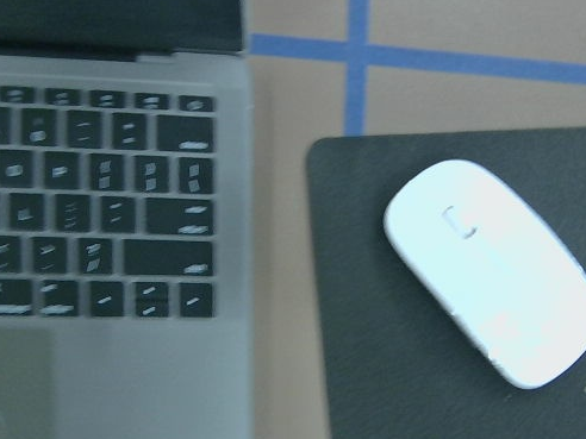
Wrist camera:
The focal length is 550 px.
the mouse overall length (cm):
11.5
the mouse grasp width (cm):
6.2
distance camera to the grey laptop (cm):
24.3
